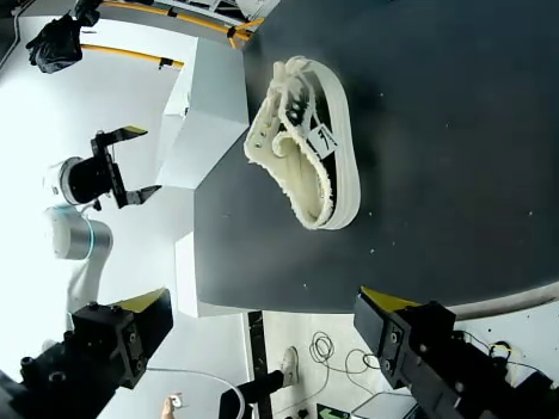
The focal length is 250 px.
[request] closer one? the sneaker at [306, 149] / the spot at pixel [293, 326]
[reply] The sneaker at [306, 149].
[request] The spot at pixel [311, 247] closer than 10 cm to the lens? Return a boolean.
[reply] false
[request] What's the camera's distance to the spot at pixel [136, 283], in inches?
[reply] That's 52.7 in.
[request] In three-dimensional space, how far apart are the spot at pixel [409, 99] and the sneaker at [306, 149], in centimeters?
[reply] Approximately 13.3 cm.
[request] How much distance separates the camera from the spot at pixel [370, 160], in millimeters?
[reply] The depth is 277 mm.
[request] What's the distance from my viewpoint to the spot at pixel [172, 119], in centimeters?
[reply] Depth: 82.0 cm.
